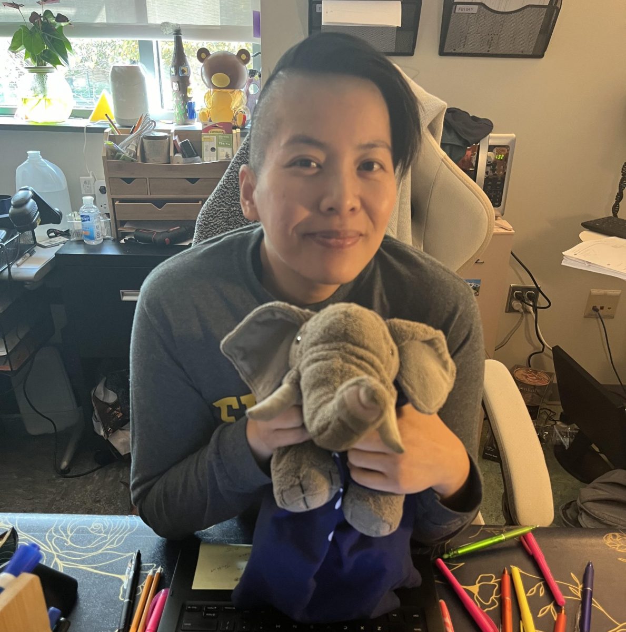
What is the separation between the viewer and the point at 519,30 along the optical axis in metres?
1.53

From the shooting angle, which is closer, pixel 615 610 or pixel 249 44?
pixel 615 610

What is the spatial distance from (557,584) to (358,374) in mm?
462

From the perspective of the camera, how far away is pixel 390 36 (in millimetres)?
1545

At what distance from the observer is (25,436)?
6.40 feet

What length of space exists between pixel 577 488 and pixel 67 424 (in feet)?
5.91

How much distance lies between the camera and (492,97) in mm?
1641

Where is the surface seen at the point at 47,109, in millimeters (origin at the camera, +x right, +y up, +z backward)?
(-912, 709, -1842)

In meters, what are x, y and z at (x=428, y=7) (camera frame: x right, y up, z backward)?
(0.33, 0.88, -1.54)

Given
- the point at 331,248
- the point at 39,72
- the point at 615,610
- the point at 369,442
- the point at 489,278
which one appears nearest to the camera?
the point at 369,442

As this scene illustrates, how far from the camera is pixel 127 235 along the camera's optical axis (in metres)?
1.46

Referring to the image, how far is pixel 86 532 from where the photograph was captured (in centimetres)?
68

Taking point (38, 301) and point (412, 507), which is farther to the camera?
point (38, 301)

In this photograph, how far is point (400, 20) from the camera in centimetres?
147

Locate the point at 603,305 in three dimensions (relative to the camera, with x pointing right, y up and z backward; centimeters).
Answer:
(104, 4, -192)

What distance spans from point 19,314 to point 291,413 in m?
1.46

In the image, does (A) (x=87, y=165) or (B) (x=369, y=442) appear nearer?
(B) (x=369, y=442)

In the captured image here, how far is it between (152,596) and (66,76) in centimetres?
194

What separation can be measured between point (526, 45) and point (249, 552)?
157 cm

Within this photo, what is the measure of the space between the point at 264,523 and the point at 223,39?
179 cm

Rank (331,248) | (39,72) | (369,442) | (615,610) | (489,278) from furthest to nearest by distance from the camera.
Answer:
1. (39,72)
2. (489,278)
3. (615,610)
4. (331,248)
5. (369,442)

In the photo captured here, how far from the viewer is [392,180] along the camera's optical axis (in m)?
0.51

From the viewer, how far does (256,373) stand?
422mm
